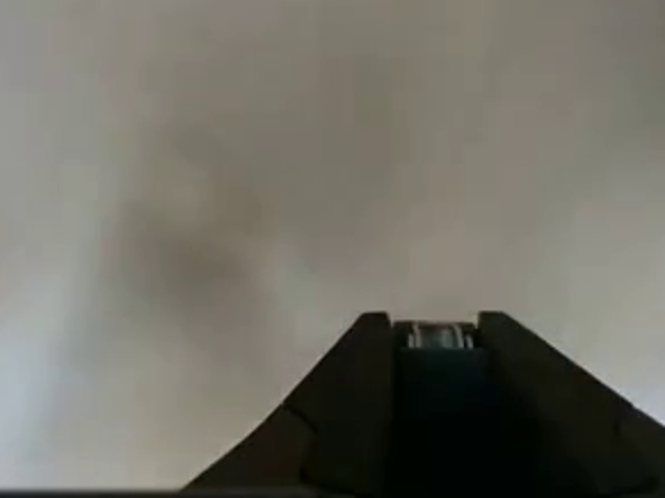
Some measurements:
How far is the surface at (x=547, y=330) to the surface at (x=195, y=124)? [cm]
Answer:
7.3 centimeters
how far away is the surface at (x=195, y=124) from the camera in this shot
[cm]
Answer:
Estimated at 11.8 centimeters.
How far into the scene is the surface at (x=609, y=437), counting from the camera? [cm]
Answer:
Approximately 6.8 centimeters.
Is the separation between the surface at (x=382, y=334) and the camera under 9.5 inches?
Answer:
yes
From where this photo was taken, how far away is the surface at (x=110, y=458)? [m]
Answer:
Looks like 0.156 meters.
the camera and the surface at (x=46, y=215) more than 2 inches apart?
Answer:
yes
